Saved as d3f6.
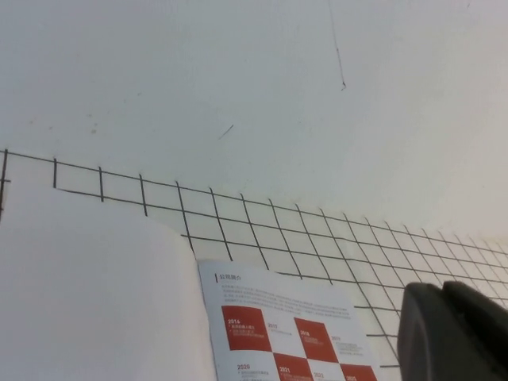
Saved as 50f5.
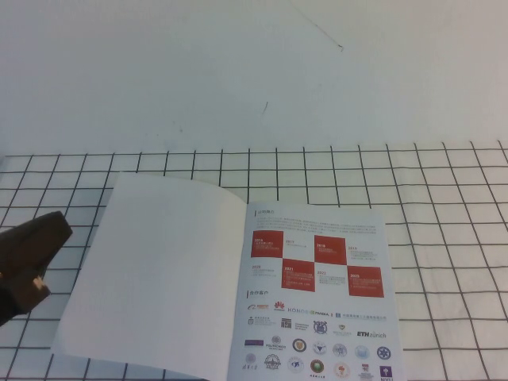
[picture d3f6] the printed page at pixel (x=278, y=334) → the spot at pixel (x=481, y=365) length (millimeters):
448
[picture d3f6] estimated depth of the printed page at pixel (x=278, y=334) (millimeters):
508
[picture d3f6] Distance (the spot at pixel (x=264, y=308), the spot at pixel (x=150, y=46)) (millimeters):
301
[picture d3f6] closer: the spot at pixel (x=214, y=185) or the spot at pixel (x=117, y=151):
spot at pixel (x=117, y=151)
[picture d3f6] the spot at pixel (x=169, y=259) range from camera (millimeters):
453
